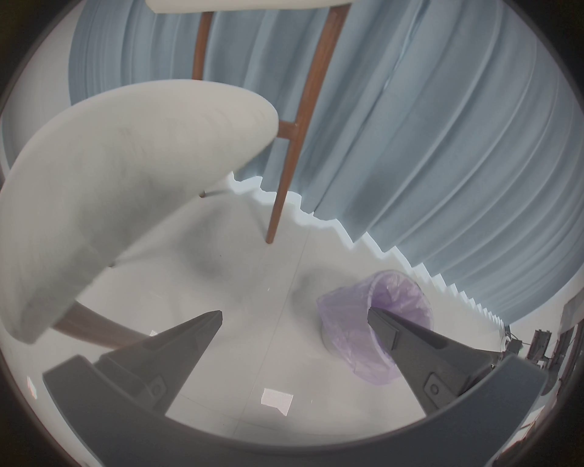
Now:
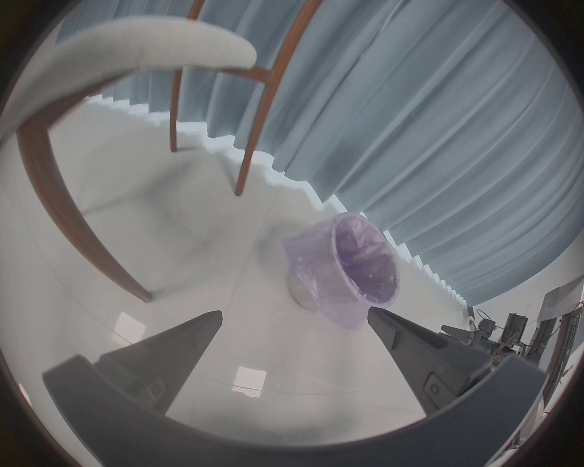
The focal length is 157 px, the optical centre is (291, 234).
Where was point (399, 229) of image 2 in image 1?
[434, 261]
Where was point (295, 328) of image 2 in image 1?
[326, 376]
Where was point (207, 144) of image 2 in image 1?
[235, 187]
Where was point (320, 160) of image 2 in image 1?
[350, 198]
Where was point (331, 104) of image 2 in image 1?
[359, 143]
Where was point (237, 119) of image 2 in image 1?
[263, 161]
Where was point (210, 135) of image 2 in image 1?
[237, 178]
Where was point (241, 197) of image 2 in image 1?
[272, 244]
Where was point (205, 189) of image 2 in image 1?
[236, 237]
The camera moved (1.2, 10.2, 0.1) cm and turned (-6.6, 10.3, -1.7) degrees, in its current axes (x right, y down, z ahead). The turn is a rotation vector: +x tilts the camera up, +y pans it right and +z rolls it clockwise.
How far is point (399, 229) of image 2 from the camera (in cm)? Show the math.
Same point in image 1: (434, 261)
Lens distortion: too large to triangulate
Estimated depth ≈ 79.4 cm
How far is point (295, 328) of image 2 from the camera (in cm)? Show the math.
Same point in image 1: (326, 376)
Lens distortion: too large to triangulate
Estimated depth ≈ 40.3 cm
